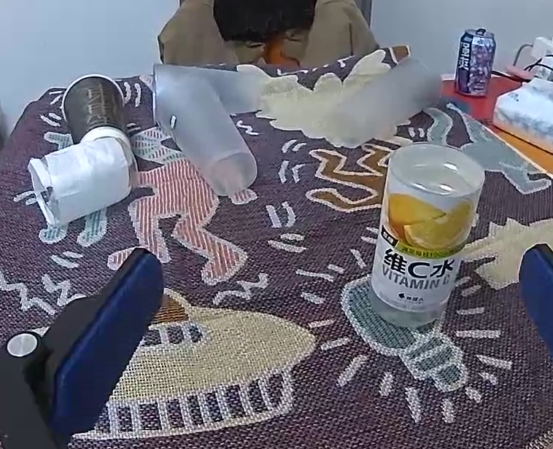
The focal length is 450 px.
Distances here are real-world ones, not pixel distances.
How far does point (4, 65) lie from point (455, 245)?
6.573 ft

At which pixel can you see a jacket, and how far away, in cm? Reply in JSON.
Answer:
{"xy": [265, 16], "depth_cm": 109.9}

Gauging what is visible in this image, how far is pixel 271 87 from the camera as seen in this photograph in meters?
0.685

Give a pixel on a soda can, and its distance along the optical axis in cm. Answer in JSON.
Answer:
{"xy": [475, 63], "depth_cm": 68.0}

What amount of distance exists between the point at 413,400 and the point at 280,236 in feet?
0.660

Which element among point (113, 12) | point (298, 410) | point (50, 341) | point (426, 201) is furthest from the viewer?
point (113, 12)

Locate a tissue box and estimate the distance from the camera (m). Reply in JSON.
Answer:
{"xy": [544, 116], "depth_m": 0.540}

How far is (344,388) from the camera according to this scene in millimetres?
295

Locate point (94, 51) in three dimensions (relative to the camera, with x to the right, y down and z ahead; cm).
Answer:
(-81.1, -69.9, 172.6)

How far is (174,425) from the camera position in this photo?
270mm

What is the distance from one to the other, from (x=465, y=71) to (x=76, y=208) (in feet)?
2.133

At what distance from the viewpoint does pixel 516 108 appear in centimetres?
57.3

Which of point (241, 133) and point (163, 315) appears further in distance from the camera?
point (241, 133)

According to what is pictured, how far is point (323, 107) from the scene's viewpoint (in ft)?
2.154

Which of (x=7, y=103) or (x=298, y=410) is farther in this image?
(x=7, y=103)

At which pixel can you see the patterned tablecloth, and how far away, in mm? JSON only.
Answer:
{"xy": [339, 423], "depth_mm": 272}

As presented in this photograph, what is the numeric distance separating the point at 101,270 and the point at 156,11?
1653 mm

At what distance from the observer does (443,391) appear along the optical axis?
28.4 centimetres

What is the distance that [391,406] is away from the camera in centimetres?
27.9

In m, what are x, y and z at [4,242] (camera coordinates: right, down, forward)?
(-0.263, 0.031, 0.378)

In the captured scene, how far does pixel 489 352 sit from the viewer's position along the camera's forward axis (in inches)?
12.06
